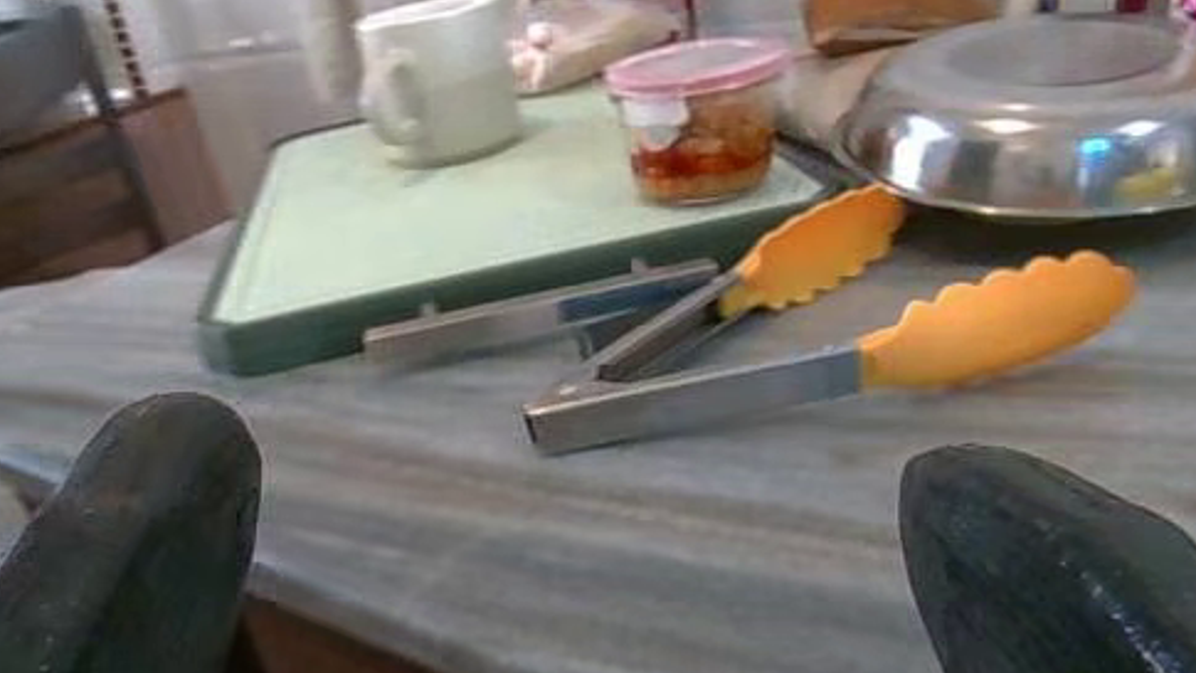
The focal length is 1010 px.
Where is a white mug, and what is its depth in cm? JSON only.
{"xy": [442, 70], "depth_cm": 55.4}
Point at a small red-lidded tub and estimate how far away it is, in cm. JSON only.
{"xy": [701, 117], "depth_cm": 42.0}
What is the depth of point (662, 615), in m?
0.243
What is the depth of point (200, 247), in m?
0.578
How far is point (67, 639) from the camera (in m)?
0.063
